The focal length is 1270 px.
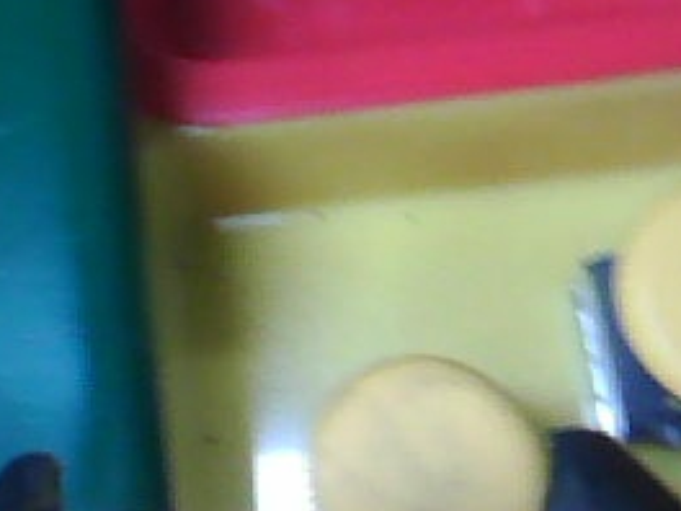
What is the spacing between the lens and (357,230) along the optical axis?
0.939 feet

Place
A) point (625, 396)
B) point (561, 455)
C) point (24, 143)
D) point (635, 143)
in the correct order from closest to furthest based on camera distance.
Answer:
point (561, 455) → point (24, 143) → point (625, 396) → point (635, 143)

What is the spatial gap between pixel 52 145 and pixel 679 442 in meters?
0.13

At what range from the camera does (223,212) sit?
0.942ft

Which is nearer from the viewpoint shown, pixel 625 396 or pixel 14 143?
pixel 14 143

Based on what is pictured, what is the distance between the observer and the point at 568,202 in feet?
0.94

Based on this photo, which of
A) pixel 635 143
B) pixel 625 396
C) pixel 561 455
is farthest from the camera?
pixel 635 143

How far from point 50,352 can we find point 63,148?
3.6 centimetres

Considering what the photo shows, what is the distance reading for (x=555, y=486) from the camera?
0.11 meters

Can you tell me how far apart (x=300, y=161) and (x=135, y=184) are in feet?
0.17

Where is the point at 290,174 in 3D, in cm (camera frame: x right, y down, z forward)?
(-1.1, -1.8, 27.6)

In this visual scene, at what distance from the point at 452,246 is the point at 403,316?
0.02 meters

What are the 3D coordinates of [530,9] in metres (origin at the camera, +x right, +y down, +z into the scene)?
(0.044, -0.057, 0.292)

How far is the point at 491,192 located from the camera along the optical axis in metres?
0.29

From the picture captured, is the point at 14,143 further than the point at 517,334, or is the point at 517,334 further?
the point at 517,334

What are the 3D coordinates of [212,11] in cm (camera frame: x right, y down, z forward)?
(-3.0, -5.7, 29.4)

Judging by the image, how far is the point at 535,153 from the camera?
0.28 m

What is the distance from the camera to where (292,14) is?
29.4 cm

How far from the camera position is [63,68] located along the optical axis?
22.4 centimetres

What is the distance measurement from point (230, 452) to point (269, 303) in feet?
0.11

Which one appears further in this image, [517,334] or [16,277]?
[517,334]

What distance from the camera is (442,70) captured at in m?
0.26
